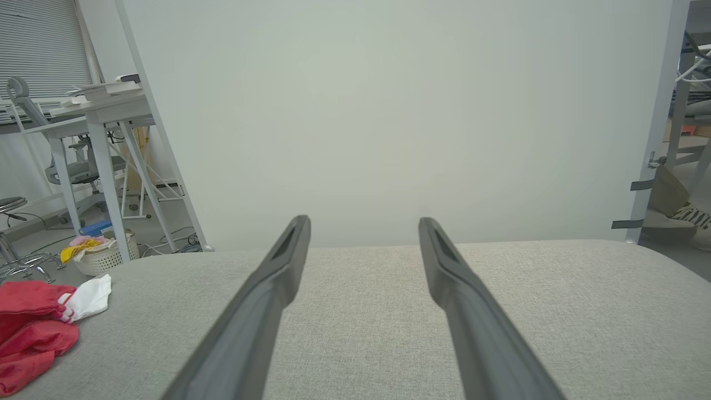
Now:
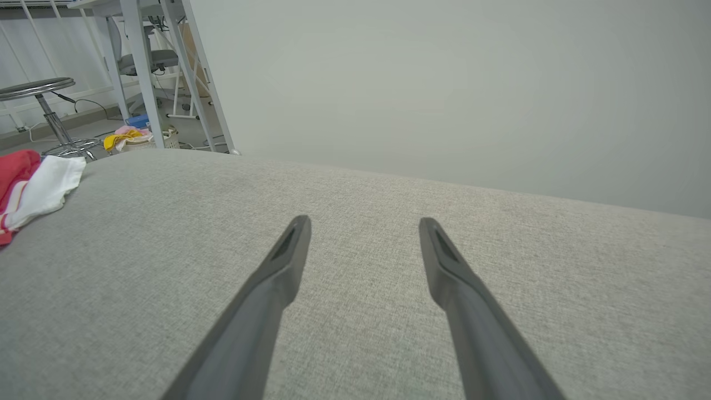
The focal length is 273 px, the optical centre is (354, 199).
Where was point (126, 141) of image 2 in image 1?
[85, 251]
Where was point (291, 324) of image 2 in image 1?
[298, 332]
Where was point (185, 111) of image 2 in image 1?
[133, 211]
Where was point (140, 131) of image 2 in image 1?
[96, 239]
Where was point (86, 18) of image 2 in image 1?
[25, 134]
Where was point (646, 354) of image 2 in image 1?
hidden
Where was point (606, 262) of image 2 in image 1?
hidden
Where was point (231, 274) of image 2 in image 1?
hidden
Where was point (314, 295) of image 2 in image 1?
[306, 318]
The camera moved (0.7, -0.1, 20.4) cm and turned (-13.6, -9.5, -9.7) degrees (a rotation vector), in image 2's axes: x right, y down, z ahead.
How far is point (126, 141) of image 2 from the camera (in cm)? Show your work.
Match in image 1: (85, 251)
Lens distortion: too large to triangulate
Estimated depth ≈ 124.4 cm
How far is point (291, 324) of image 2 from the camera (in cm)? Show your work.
Match in image 1: (298, 332)
Lens distortion: small
Without the rotation = (298, 332) rotated by (13.6, 9.5, 9.7) degrees = (332, 251)
Parallax in y = 251 − 324 = -73 px
Pixels from centre = 251 − 199 = 52 px
Depth = (focal length × move down − pixels from centre × move ahead) / parallax = (273 × (-0.1) − 52 × 20.4) / (-73) = (-27.3 − 1060.8) / (-73) = -1088.1 / (-73) = 14.9 cm
